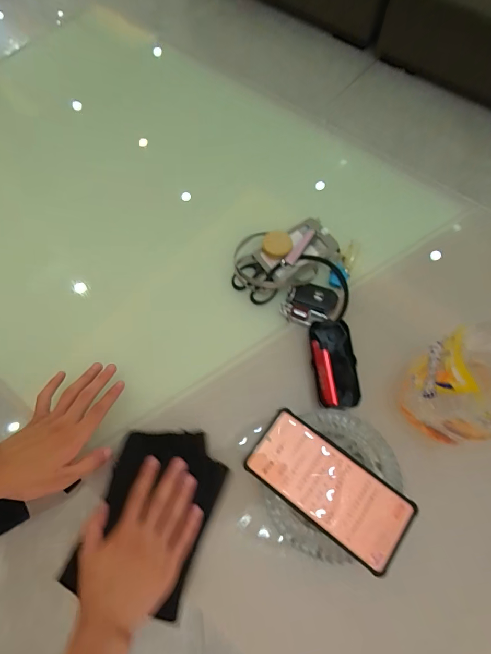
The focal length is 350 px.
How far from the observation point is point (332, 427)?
402 mm

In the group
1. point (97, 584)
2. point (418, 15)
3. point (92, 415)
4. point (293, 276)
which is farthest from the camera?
point (418, 15)

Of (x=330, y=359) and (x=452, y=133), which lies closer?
(x=330, y=359)

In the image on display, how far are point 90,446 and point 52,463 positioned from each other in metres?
0.059

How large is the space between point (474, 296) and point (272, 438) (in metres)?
0.447

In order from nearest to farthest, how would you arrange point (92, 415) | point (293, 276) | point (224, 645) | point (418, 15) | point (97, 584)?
point (97, 584) < point (92, 415) < point (293, 276) < point (224, 645) < point (418, 15)

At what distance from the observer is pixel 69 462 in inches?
14.47

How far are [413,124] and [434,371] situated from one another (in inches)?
47.38

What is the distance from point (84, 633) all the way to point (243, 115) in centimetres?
87.7

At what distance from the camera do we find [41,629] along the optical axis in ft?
2.462

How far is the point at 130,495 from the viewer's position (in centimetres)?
38.0

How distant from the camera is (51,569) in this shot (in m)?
0.795

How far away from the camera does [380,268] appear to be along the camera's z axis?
1.665ft

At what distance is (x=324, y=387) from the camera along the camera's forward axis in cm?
41.5

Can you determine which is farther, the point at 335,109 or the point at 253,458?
the point at 335,109

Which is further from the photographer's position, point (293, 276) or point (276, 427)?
point (293, 276)

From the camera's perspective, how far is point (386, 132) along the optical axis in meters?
1.194

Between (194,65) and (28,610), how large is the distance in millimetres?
1187

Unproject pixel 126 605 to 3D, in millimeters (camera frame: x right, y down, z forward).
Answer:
(-111, 258, 326)

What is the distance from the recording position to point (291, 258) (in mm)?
485

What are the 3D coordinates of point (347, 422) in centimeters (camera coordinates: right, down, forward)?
(11.5, 10.8, 39.7)

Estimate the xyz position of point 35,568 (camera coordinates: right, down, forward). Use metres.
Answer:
(-0.472, 0.543, 0.789)

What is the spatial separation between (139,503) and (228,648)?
0.595 meters
